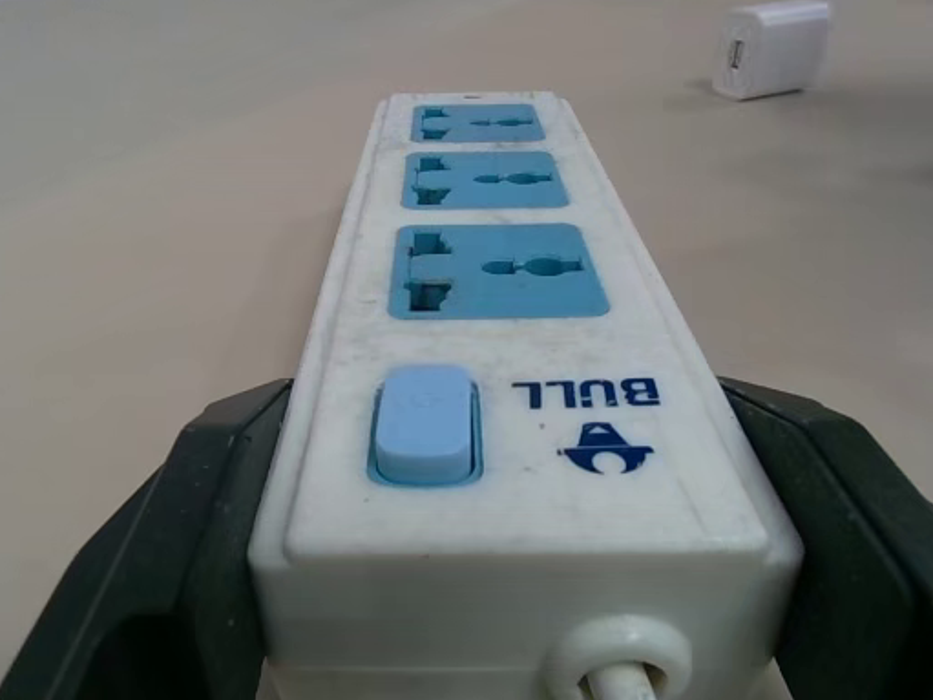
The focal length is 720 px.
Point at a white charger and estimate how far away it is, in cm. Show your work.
Pixel: (773, 46)
Edge pixels: (772, 2), (772, 95)
Apparent span = 95 - 2 = 93 px
True span ≈ 3.8 cm
Distance = focal length · true span / apparent span = 720 · 3.8 / 93 = 29.4 cm
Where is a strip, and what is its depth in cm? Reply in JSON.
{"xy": [492, 258], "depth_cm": 12.2}
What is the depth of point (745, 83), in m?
0.308
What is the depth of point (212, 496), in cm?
6.9
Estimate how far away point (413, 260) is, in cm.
12.2
